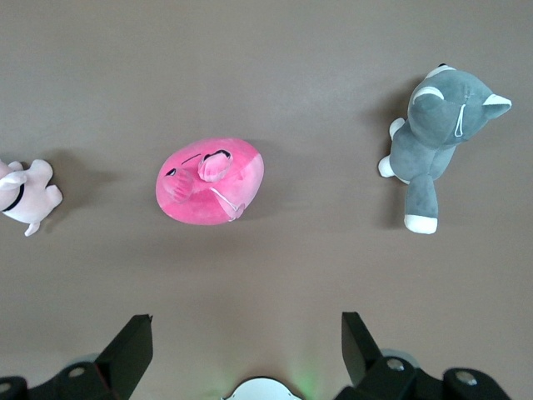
the pink toy @ (210, 179) relative to the jaws, all three axes please
Measure in centimetres.
Left by 6.7 centimetres, up by 5.6 centimetres, forward by 29.4 centimetres.
